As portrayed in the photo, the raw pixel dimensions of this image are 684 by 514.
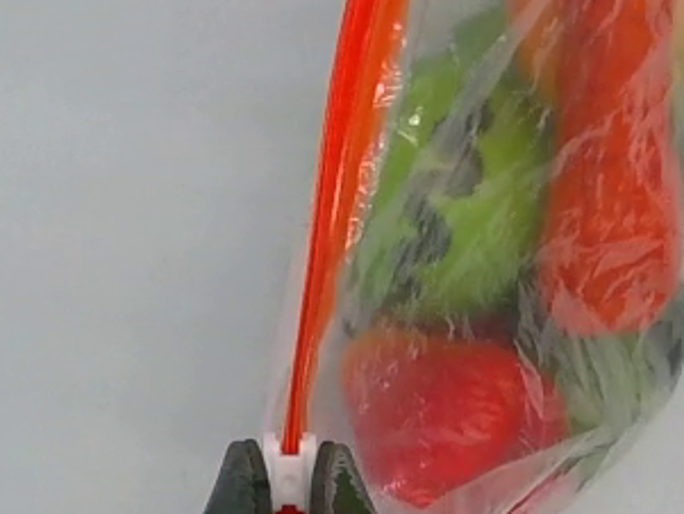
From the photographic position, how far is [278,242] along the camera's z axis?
0.41 meters

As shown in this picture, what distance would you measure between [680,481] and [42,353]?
0.991ft

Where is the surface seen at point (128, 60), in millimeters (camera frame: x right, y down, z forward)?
(-106, -96, 451)

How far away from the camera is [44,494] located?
0.43 metres

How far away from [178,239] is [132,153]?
5.2 centimetres

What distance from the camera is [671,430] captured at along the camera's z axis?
342 mm

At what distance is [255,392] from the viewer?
0.40 m

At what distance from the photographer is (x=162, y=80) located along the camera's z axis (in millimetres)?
442

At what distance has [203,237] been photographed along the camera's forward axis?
421mm

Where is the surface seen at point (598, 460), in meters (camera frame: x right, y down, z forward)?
(0.099, 0.078, 0.338)

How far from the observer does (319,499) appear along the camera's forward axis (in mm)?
118

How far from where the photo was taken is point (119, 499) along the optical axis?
41.3 cm

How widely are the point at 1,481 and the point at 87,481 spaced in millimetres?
52

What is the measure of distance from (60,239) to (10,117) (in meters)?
0.07

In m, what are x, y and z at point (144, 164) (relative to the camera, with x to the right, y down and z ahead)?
(-0.097, -0.044, 0.438)

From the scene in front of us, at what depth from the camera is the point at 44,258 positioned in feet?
1.47
